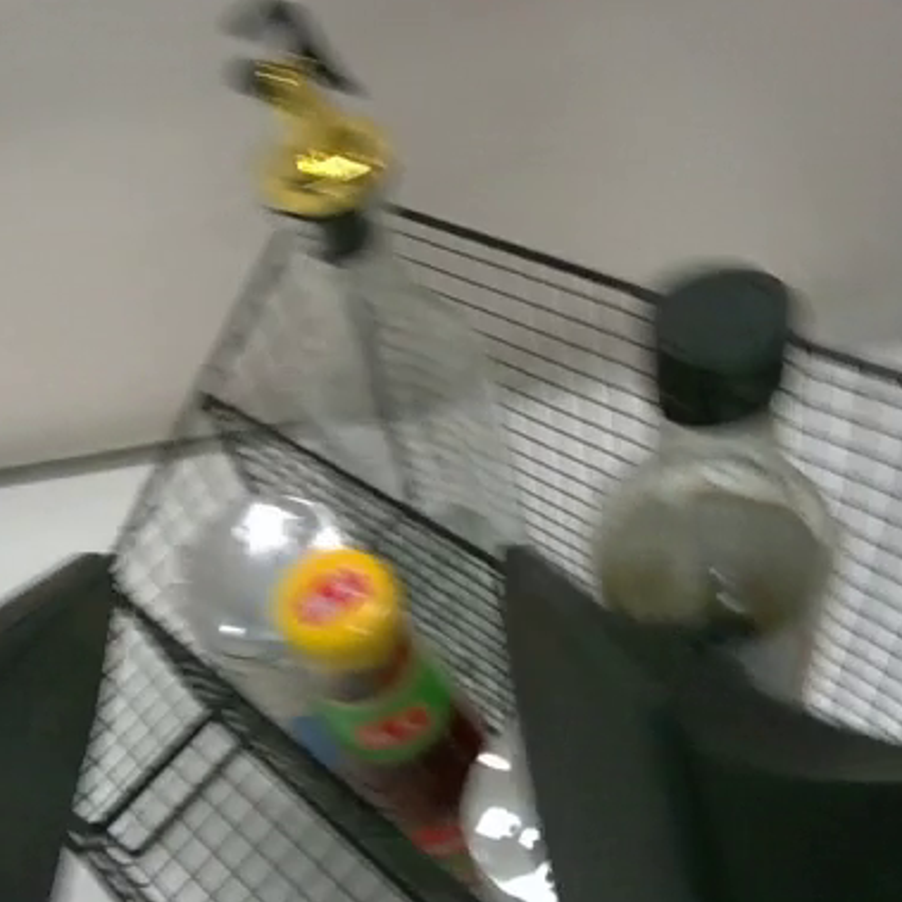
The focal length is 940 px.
Input: Along the line the hand is pointing, how far ahead of the fingertips does the basket at [279, 893] lie?
Output: Roughly 3.6cm.
Input: Is the basket at [279, 893] leftward or rightward of the gripper?
Output: I'd say left.
